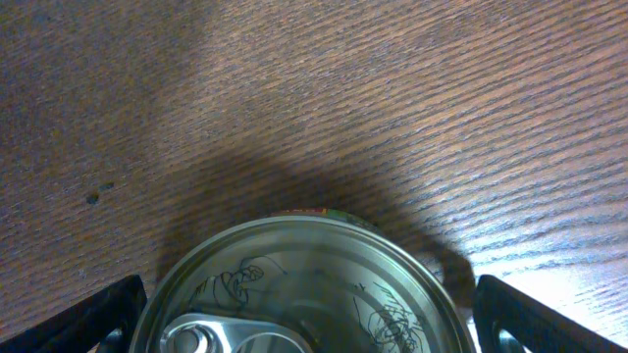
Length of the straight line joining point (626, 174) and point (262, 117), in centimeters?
I get 11.6 cm.
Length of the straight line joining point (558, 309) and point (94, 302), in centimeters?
I get 13.2 cm.
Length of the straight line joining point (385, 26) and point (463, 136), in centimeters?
I get 4.4 cm.
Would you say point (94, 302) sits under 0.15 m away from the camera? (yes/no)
yes
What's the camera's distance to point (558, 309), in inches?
About 3.9 in from the camera.
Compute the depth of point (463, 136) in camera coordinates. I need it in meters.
Close to 0.101 m.
